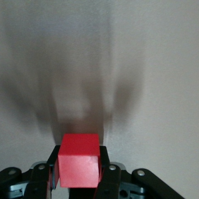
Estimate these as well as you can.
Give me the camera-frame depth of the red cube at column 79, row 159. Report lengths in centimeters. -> Roughly 13.3 cm from the viewpoint.
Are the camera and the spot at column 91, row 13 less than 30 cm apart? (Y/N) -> Y.
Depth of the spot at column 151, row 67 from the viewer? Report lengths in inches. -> Roughly 5.6 in.
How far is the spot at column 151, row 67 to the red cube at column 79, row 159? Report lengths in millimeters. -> It comes to 100 mm.
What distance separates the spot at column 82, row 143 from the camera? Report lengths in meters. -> Around 0.148 m.
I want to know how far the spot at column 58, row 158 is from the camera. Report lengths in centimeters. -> Roughly 13.2 cm from the viewpoint.
